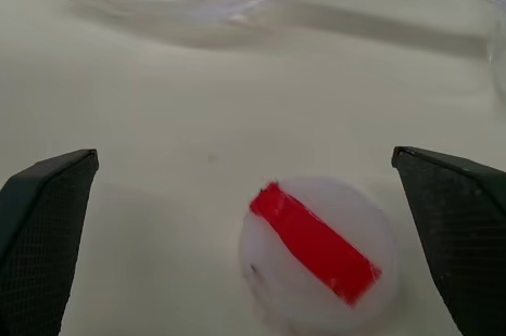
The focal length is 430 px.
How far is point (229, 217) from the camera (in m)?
0.11
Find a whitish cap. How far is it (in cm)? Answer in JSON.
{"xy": [317, 258], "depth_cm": 9.8}
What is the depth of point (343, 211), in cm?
10.7
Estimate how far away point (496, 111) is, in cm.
14.2
